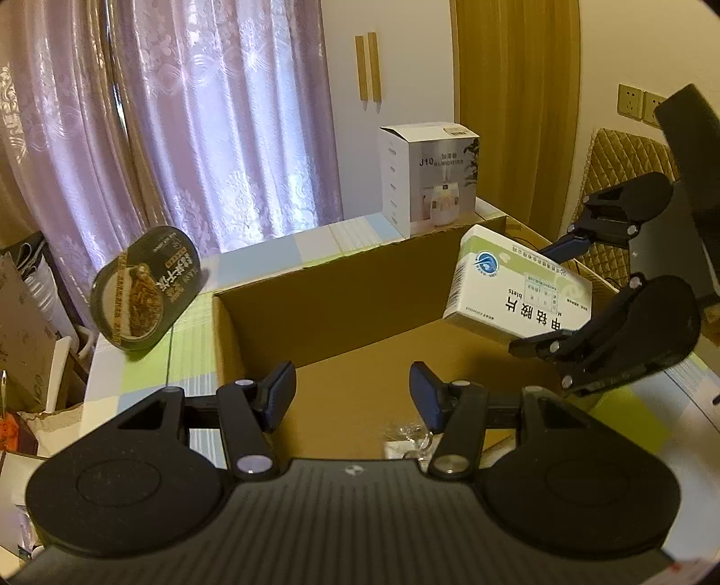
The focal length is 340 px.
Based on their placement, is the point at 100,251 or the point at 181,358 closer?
the point at 181,358

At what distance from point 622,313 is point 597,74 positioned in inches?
37.43

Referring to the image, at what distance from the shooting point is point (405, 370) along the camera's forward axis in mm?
355

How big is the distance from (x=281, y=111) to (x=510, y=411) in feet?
4.50

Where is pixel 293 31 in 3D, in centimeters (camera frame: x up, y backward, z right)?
(98.7, -100.7, -23.7)

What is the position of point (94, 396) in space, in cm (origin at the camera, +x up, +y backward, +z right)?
(-14.6, -33.0, -34.6)

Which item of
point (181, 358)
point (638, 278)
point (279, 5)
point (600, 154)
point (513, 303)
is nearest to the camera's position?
point (638, 278)

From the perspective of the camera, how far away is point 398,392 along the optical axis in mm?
334

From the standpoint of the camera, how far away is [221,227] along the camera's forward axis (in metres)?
1.41

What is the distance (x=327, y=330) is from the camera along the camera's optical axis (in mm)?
351

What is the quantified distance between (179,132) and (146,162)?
17.8 centimetres

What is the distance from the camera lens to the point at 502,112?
0.65 meters

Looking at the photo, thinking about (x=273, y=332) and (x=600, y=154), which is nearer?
(x=273, y=332)

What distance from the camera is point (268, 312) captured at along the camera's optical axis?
1.016 ft

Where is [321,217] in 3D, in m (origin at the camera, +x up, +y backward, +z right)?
(0.322, -1.521, -0.154)

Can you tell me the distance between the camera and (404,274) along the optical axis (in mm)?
348

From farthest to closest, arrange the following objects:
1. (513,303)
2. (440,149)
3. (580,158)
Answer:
(580,158) > (440,149) > (513,303)

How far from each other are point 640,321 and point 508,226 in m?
0.25

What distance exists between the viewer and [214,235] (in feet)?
4.64

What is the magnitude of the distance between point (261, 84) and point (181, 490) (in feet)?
4.53

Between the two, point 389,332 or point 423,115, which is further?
point 423,115

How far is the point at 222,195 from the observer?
52.15 inches

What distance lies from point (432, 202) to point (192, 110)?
109.2 cm
